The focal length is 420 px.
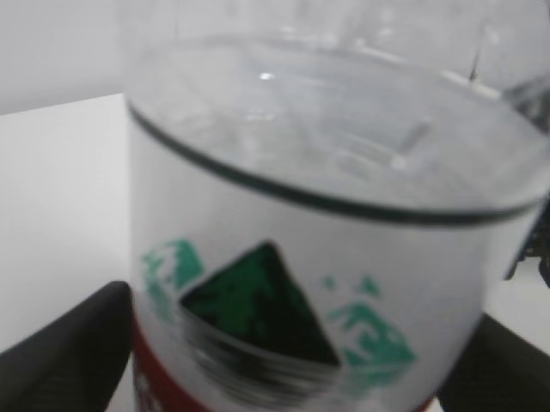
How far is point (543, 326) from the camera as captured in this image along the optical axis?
20.5 cm

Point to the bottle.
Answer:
[326, 258]

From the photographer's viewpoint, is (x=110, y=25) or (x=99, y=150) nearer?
(x=99, y=150)

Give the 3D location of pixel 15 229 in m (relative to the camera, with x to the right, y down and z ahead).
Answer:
(-0.128, 0.019, 0.211)

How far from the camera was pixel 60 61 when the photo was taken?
1.142 ft

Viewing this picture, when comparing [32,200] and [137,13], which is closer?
[32,200]

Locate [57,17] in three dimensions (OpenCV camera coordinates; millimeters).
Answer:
(-169, -135, 330)

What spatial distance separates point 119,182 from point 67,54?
0.156 meters

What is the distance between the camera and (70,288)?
184 mm

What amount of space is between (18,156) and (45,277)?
0.400 feet

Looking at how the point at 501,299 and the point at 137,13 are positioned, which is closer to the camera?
the point at 501,299

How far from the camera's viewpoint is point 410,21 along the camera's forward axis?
1.155 feet

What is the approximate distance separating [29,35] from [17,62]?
2.2 centimetres

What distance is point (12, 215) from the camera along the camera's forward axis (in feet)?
0.724

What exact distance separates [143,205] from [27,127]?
0.435 feet

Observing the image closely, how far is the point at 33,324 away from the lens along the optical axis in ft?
0.543

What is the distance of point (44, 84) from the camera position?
34.8 cm

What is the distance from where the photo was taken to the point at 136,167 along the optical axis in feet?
0.922
